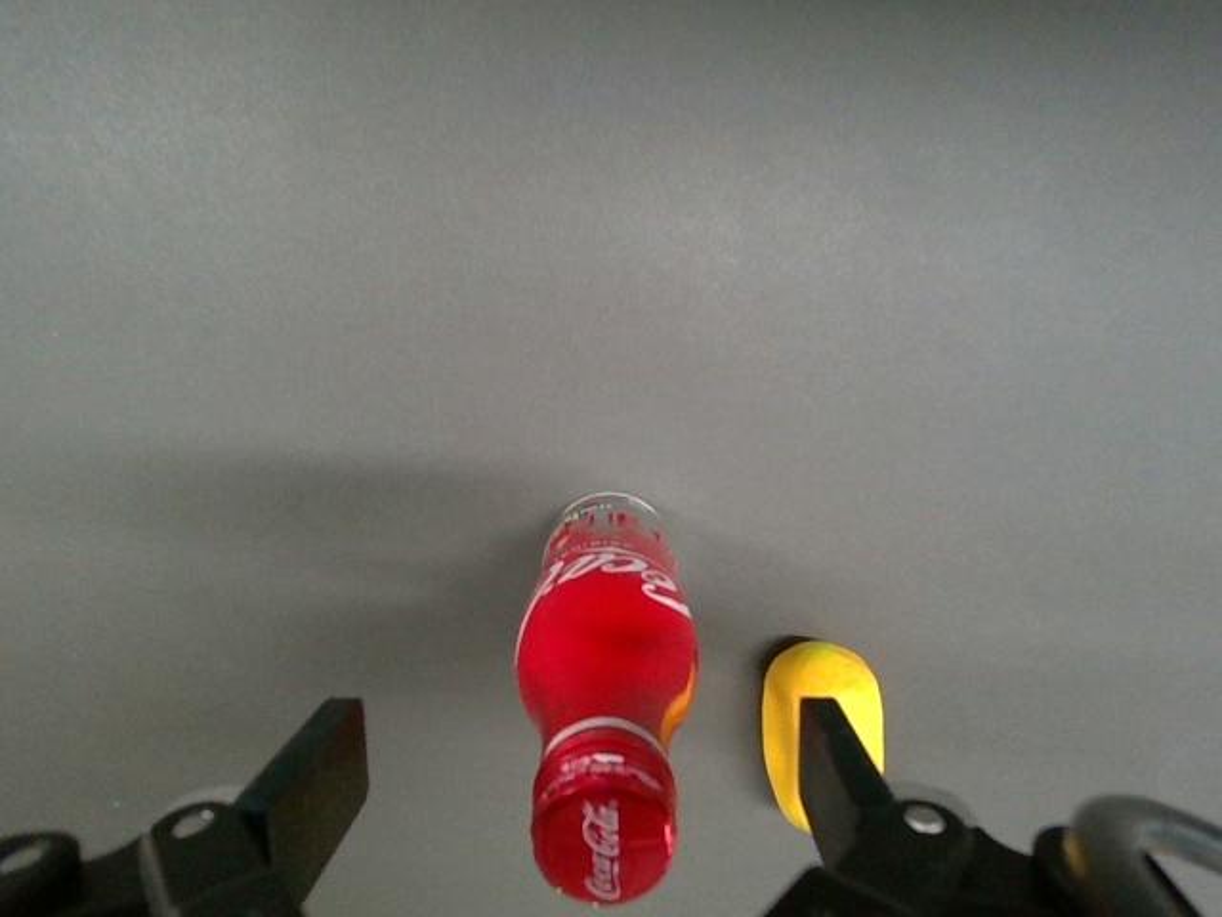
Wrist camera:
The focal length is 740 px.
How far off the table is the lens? About 298mm.
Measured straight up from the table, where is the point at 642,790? About 180mm.
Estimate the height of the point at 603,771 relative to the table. About 178mm.
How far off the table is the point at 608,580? About 111mm.
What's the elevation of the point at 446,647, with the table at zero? About 0mm.
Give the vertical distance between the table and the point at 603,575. About 108mm.
